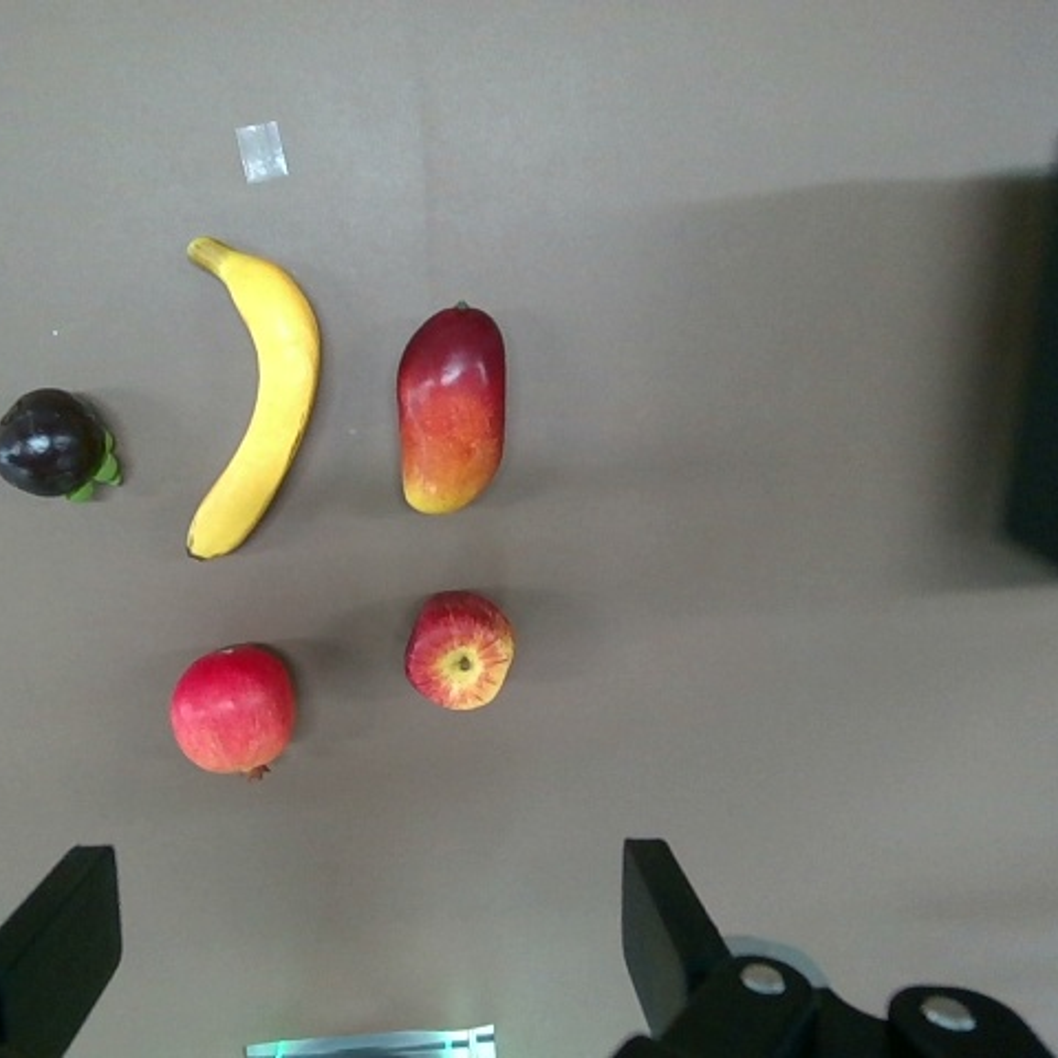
> Were this image turned on its side clockwise, would the long yellow banana be shown below or above the apple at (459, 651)?
A) below B) above
B
> If the apple tows the long yellow banana behind it, which way is the pair heading in the image, right or left?
A) left B) right
B
> Working up from the photo's lower edge, would the apple be met sooner than the long yellow banana?
A) no B) yes
B
> Treated as a south-up map, would the long yellow banana lie to the south of the evenly red round fruit at (234, 699)?
A) no B) yes
B
> If the image is split into two equal columns numbered 0 and 1 from the right, which holds the evenly red round fruit at (234, 699), column 0 or column 1?
A) column 0 B) column 1
B
